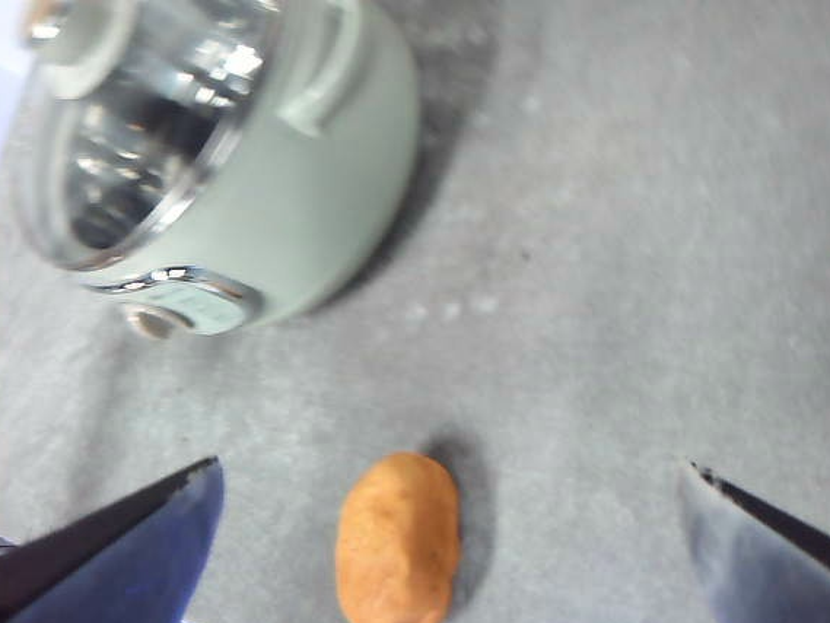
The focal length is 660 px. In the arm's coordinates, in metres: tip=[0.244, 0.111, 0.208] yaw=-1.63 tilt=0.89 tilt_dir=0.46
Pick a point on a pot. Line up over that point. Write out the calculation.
Pot: pixel (226, 162)
Spot straight below the gripper: (695, 549)
Gap right in the image ~ -0.173 m
Gap up in the image ~ 0.178 m
Image right, in the arm's axes = (cos(yaw), sin(yaw)) = (cos(-1.63), sin(-1.63)) = (-0.059, -0.998)
Image up, in the arm's axes = (-sin(yaw), cos(yaw)) = (0.998, -0.059)
Move = gap right * image right + gap up * image up = -0.173 * (-0.059, -0.998) + 0.178 * (0.998, -0.059) = (0.188, 0.162) m
New position = tip + move = (0.244, 0.111) + (0.188, 0.162) = (0.432, 0.273) m
Length of the move = sqrt(0.188**2 + 0.162**2) = 0.248 m
Lined up to begin with (within 0.02 m)? 0.248 >= 0.02, so no
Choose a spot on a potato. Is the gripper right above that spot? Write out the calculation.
Potato: pixel (397, 547)
Spot straight below the gripper: (695, 549)
Gap right in the image ~ -0.127 m
Gap up in the image ~ 0.000 m
Image right, in the arm's axes = (cos(yaw), sin(yaw)) = (cos(-1.63), sin(-1.63)) = (-0.059, -0.998)
Image up, in the arm's axes = (-sin(yaw), cos(yaw)) = (0.998, -0.059)
Move = gap right * image right + gap up * image up = -0.127 * (-0.059, -0.998) + 0.000 * (0.998, -0.059) = (0.007, 0.127) m
New position = tip + move = (0.244, 0.111) + (0.007, 0.127) = (0.251, 0.238) m
Length of the move = sqrt(0.007**2 + 0.127**2) = 0.127 m
Lined up (within 0.02 m)? 0.127 >= 0.02, so no
